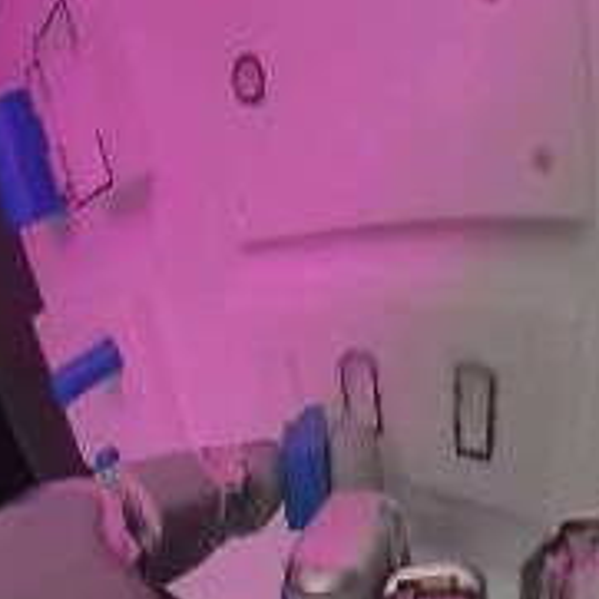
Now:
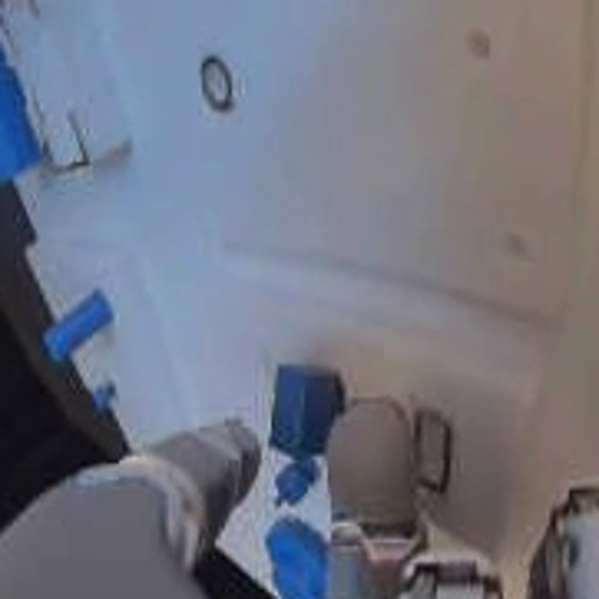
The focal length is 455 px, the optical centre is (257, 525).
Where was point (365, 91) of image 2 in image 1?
[392, 51]
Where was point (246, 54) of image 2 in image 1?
[277, 47]
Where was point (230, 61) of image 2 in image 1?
[263, 55]
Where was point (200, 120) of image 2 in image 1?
[229, 122]
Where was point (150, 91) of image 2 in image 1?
[178, 107]
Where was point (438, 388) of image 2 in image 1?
[478, 332]
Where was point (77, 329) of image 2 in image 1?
[79, 377]
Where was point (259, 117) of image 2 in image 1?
[288, 103]
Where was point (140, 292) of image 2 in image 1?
[152, 329]
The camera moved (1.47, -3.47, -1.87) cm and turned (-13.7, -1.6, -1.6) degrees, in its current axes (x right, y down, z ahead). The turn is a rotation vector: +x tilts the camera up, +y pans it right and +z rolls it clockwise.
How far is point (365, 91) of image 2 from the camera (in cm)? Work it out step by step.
In image 1: (392, 51)
Lens distortion: too large to triangulate
Estimated depth ≈ 7.8 cm
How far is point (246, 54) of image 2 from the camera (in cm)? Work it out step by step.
In image 1: (277, 47)
Lens distortion: too large to triangulate
Estimated depth ≈ 9.2 cm
